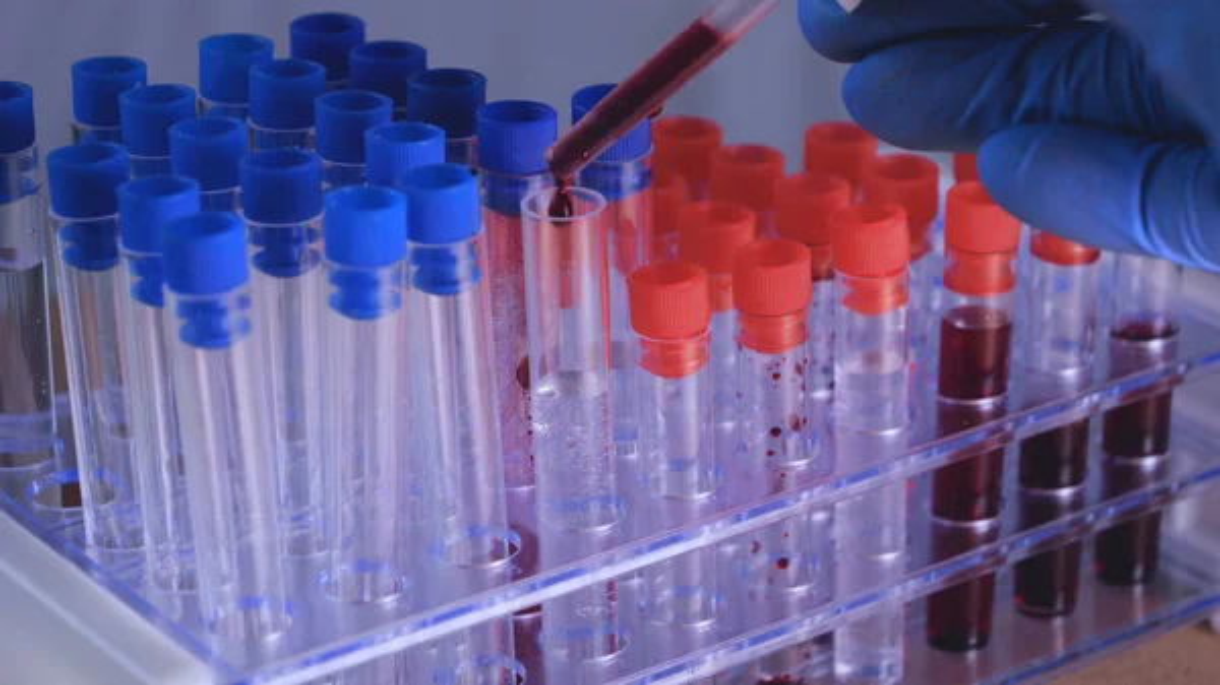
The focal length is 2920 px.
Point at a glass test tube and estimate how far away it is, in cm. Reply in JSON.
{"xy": [505, 230], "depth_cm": 51.8}
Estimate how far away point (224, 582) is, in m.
0.479
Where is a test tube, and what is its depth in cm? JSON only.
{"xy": [972, 399], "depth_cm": 55.7}
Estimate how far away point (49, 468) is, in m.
0.520
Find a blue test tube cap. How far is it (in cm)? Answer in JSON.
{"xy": [364, 226], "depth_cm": 46.4}
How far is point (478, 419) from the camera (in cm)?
49.7
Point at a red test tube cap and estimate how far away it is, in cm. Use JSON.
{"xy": [905, 188], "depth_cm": 57.0}
